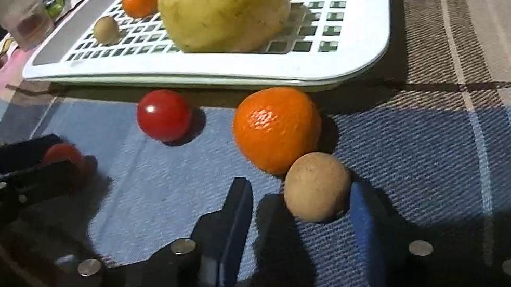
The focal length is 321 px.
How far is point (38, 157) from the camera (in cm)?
15.7
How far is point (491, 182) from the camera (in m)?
0.12
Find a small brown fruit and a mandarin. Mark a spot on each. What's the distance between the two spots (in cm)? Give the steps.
Small brown fruit: pixel (315, 185), depth ≈ 11.6 cm
Mandarin: pixel (277, 129), depth ≈ 12.7 cm
Offset in the image plane ≈ 2.5 cm
Depth offset = 12.7 − 11.6 = 1.1 cm
Total distance = √(offset in the image plane² + depth offset²) = √(2.5² + 1.1²) = 2.7 cm
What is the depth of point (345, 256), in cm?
11.4
